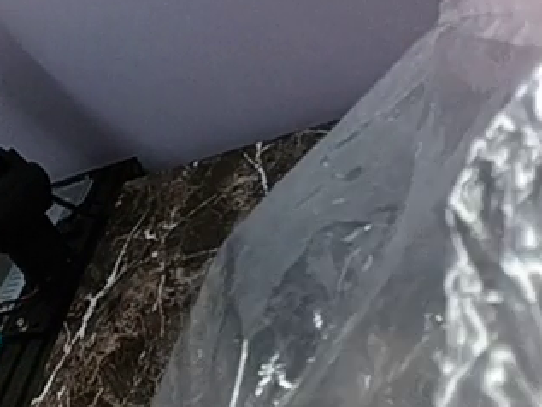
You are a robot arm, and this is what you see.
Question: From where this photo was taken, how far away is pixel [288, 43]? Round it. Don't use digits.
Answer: sixty-seven centimetres

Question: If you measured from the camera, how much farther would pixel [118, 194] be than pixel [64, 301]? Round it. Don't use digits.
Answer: fifteen centimetres

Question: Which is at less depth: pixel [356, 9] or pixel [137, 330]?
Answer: pixel [137, 330]

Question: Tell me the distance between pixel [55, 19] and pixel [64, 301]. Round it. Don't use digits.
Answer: thirty-five centimetres

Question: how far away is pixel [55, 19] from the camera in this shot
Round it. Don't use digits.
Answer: sixty-seven centimetres

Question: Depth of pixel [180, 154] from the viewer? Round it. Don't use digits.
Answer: seventy-eight centimetres

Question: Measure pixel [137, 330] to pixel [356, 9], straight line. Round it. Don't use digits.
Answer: forty-two centimetres

